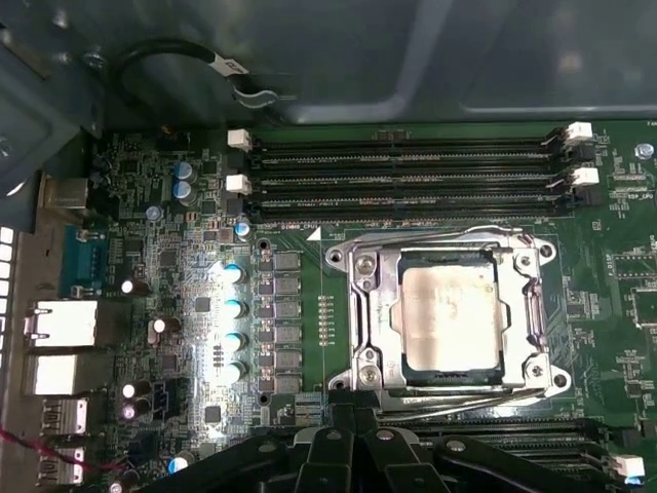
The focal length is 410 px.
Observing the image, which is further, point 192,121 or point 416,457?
point 192,121

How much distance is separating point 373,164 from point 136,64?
10.4 centimetres

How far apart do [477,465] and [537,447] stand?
90 millimetres

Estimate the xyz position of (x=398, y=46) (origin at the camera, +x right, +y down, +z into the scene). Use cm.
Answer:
(2.6, -7.5, 14.7)

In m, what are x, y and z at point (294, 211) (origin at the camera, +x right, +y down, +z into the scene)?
(-0.016, -0.018, 0.184)

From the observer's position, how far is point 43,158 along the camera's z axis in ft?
0.454

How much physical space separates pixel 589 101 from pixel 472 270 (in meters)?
0.095

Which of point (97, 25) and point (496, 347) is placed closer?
point (97, 25)

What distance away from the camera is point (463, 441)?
0.109 meters

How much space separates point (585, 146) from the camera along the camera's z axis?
17.4 cm

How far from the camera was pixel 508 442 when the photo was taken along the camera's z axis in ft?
0.555

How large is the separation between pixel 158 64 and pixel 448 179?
0.424 ft

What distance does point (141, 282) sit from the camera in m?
0.178

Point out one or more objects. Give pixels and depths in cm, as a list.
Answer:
- cpu (449, 313): 17.2 cm

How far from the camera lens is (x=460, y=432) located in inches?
6.63

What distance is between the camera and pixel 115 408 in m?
0.171

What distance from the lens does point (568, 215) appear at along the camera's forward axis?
186 mm

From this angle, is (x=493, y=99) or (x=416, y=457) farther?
(x=493, y=99)
